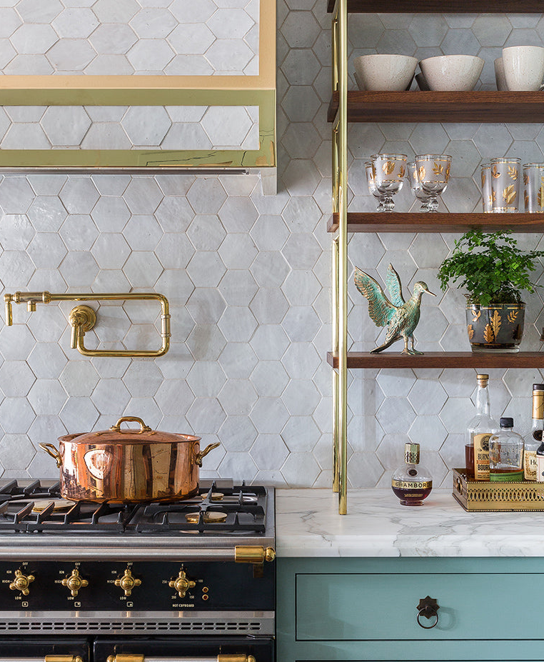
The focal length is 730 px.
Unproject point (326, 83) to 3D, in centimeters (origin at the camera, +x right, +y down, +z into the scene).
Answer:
(16, -74, 219)

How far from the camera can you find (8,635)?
5.28 feet

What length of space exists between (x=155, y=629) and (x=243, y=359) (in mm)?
840

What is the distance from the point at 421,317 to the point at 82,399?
41.0 inches

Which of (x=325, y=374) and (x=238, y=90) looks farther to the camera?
(x=325, y=374)

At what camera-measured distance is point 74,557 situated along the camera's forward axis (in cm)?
159

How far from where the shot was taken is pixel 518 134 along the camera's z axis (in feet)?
7.16

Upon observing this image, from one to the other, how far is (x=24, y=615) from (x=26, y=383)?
30.6 inches

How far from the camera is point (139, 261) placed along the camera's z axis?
2194 mm

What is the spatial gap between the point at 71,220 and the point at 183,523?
39.3 inches

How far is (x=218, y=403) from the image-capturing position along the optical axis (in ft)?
7.23

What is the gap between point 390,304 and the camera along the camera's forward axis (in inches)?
79.2

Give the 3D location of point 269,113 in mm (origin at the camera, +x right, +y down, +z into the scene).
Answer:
(-6, -524, 1758)

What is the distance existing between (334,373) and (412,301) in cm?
34

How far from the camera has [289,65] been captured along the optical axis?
2.18 metres

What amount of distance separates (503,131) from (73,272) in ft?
4.44

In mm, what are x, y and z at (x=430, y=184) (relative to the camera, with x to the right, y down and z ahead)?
(421, -388, 1931)

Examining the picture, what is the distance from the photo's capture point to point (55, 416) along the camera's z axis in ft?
7.23

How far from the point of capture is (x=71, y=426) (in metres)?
2.20

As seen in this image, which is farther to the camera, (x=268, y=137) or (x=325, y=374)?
(x=325, y=374)

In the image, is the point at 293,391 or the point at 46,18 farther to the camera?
the point at 293,391
